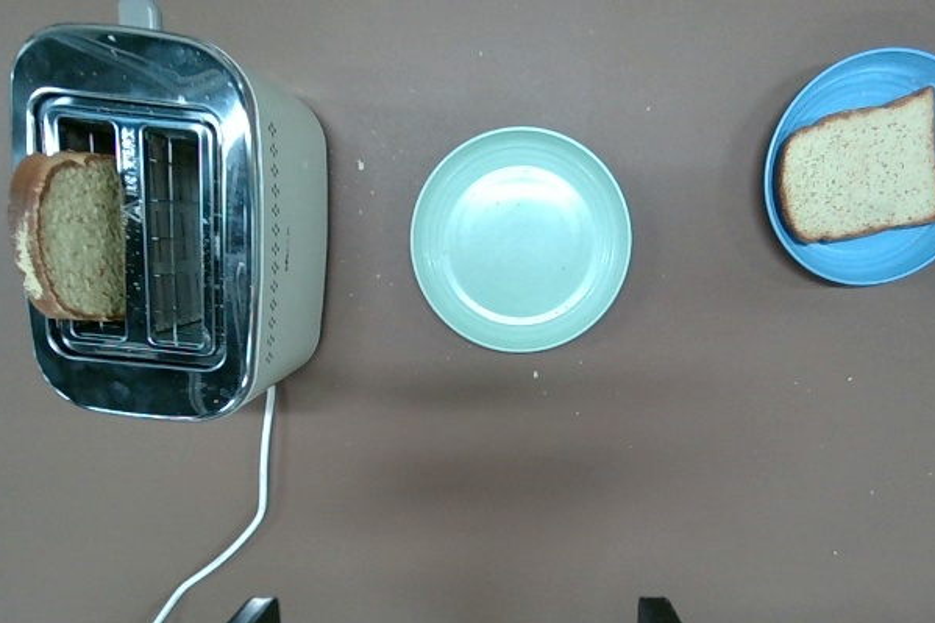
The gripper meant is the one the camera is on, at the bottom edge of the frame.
> What three-part shift, in the hand's frame, reaches the toaster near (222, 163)? Report lengths in centimeters. Count right and up and forward as positive.
[-16.5, +18.0, +23.1]
